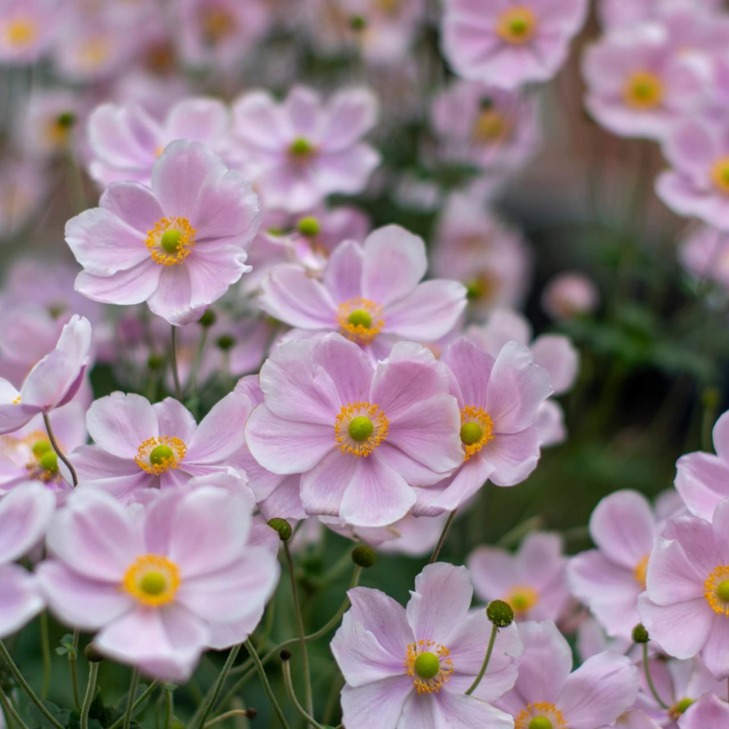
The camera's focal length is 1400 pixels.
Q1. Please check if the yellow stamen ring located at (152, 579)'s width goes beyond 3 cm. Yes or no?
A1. no

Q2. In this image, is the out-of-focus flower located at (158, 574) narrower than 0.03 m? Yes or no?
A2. no

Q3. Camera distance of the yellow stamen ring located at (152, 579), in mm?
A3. Roughly 384 mm.

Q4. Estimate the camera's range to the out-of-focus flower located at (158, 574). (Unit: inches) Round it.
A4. About 15 in.

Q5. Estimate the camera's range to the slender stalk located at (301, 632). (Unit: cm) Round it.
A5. Close to 44 cm.

